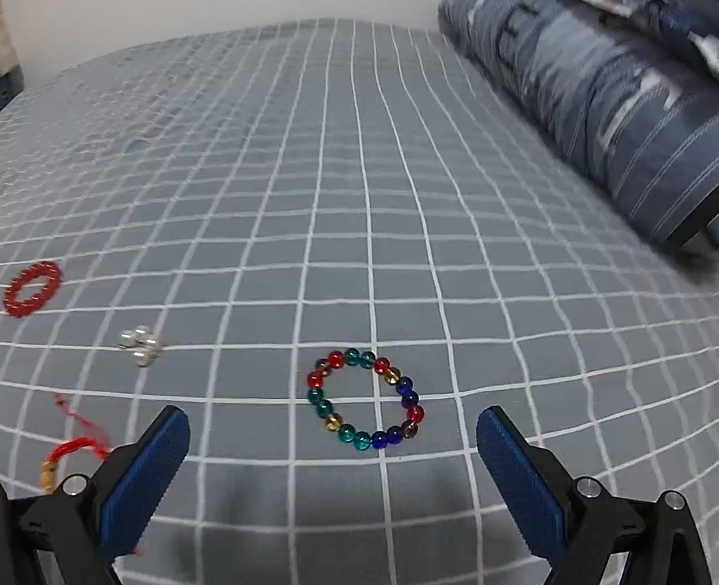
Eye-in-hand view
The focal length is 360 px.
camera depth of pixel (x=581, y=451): 179 millimeters.
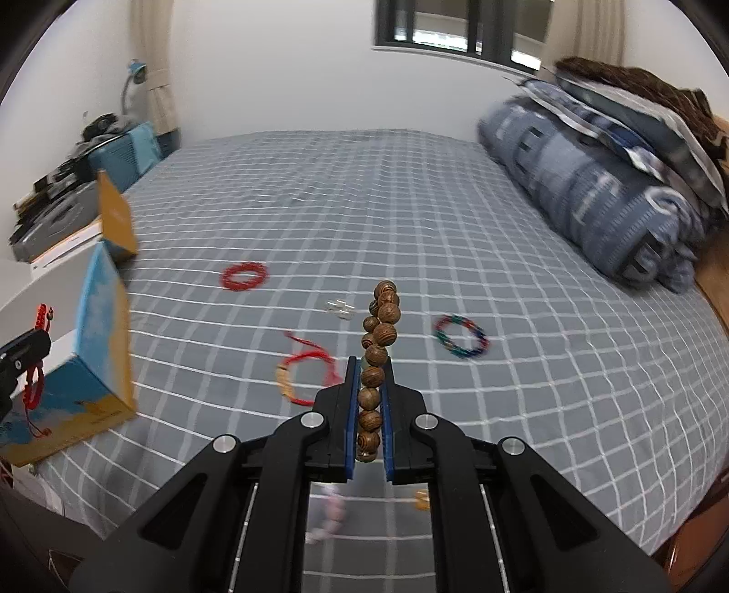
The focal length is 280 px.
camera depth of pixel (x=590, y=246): 472 millimeters.
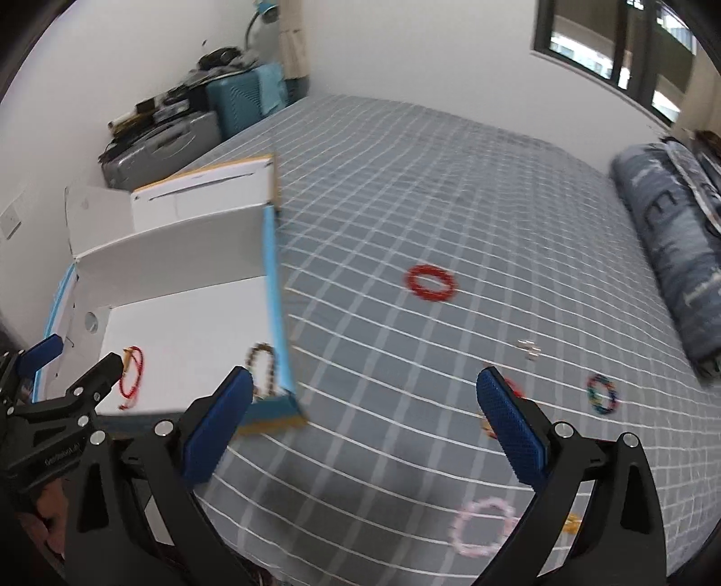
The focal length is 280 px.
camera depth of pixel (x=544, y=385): 293 millimeters.
